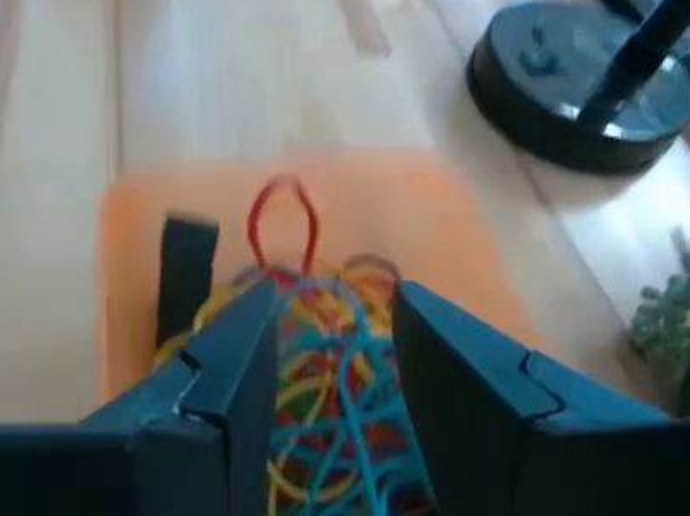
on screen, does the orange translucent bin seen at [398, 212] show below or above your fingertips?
Above.

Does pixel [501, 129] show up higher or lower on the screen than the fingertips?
Higher.

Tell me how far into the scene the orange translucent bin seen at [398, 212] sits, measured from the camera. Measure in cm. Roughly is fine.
28 cm.

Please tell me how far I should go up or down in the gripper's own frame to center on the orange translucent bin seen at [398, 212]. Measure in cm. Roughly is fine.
Down 4 cm.

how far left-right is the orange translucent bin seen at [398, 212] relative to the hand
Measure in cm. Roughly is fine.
Right 4 cm.

